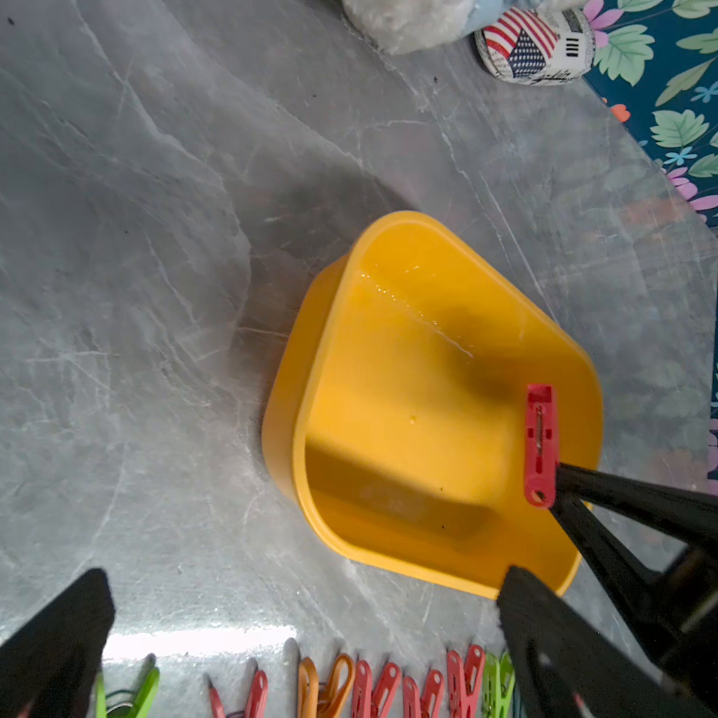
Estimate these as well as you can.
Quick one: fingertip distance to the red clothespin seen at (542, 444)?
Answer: roughly 5.7in
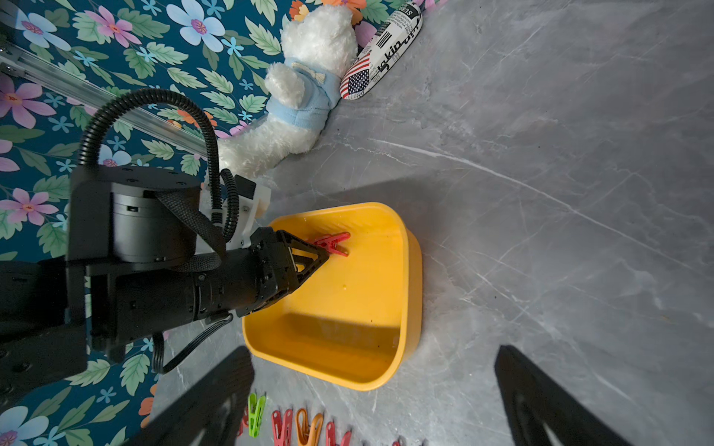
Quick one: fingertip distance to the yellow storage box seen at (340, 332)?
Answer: roughly 9.4in
